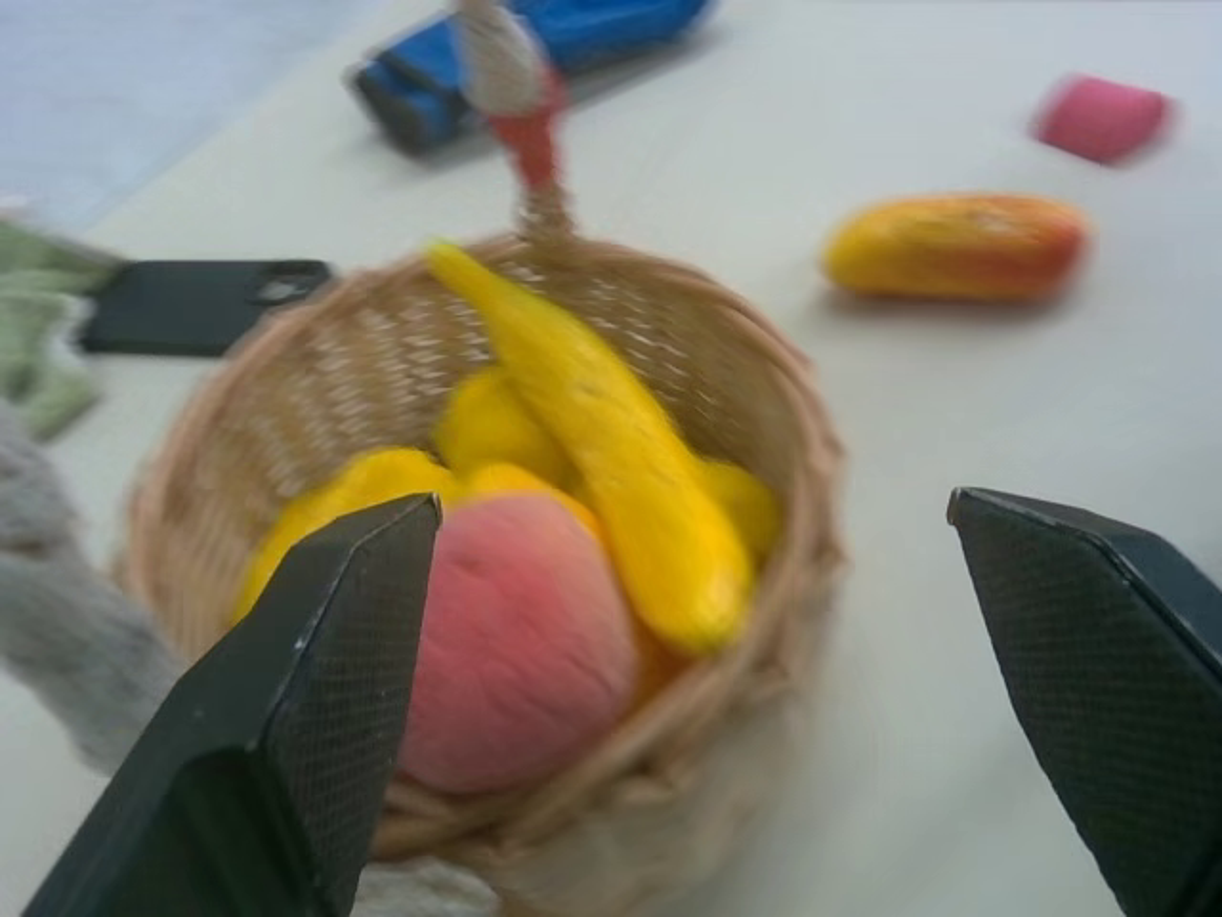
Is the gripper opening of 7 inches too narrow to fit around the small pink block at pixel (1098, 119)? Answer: No.
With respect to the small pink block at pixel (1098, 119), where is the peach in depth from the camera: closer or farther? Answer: Closer.
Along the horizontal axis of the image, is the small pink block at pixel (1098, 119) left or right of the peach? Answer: Right.
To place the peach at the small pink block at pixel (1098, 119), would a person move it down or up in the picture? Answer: Up.
